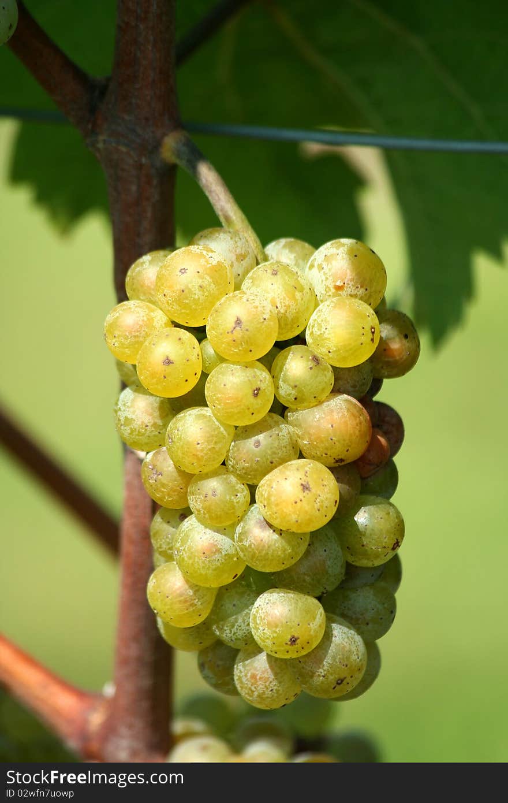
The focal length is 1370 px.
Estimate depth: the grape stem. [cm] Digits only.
28.2
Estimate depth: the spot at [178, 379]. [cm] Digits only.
27.0
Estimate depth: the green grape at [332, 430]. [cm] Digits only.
26.6
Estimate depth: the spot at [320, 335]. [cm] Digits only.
27.0
